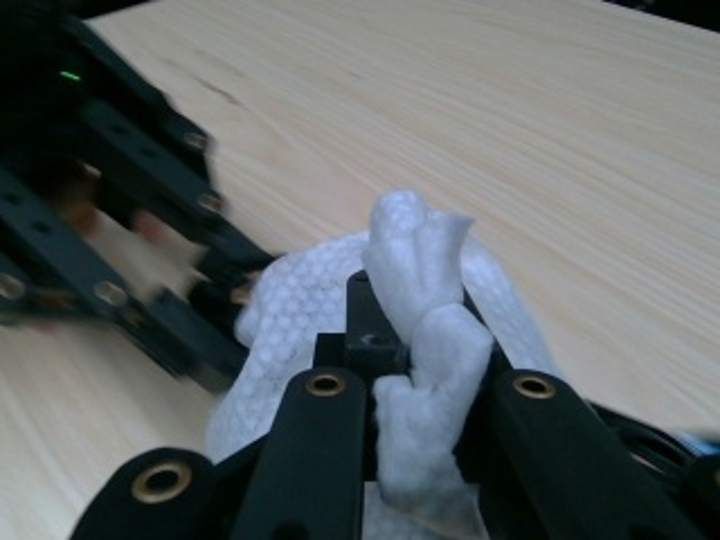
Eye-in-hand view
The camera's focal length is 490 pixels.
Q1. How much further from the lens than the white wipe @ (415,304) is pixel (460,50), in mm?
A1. Estimated 289 mm.

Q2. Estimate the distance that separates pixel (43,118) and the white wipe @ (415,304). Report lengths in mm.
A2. Around 119 mm.

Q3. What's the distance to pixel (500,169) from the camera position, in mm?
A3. It's roughly 269 mm from the lens.

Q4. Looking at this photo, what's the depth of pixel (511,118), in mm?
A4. 304 mm from the camera.

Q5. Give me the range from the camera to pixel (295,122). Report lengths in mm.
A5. 300 mm from the camera.

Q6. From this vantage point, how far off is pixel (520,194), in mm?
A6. Its depth is about 254 mm.

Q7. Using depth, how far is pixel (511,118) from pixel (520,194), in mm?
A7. Somewhere around 76 mm.

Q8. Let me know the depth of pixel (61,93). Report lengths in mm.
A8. 134 mm or so.

